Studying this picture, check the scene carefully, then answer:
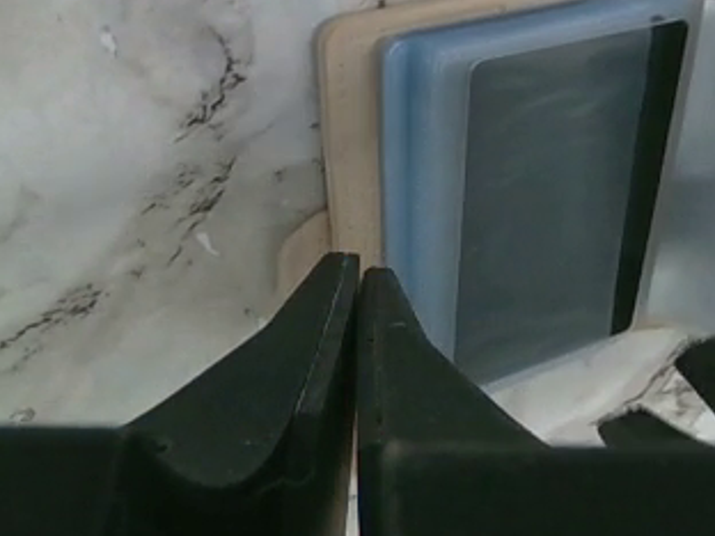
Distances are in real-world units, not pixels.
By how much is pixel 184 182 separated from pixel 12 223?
0.031 m

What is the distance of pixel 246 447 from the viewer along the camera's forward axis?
0.077 meters

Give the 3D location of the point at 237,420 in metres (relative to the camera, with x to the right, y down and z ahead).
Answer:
(-0.011, 0.014, 0.084)

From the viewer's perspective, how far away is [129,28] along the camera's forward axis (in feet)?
0.485

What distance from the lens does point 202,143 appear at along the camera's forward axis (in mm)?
166

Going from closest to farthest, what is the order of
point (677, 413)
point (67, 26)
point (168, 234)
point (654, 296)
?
1. point (67, 26)
2. point (168, 234)
3. point (654, 296)
4. point (677, 413)

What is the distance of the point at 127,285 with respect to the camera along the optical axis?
17.7 centimetres

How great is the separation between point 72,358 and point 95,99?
0.183ft

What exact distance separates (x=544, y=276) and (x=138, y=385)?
0.093 meters

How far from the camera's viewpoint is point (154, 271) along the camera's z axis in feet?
0.582

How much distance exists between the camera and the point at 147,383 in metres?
0.193

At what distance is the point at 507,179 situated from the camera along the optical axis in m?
0.185

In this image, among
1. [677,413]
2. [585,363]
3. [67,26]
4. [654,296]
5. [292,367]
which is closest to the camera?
[292,367]

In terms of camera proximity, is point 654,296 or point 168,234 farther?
point 654,296

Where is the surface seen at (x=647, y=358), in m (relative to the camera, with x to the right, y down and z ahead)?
(0.085, 0.026, 0.263)

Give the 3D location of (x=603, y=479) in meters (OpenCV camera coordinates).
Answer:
(0.009, 0.008, 0.033)

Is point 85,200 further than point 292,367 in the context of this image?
Yes

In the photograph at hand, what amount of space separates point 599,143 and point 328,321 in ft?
0.326

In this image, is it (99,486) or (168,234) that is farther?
(168,234)

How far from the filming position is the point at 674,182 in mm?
207

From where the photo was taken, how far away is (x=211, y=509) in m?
0.045
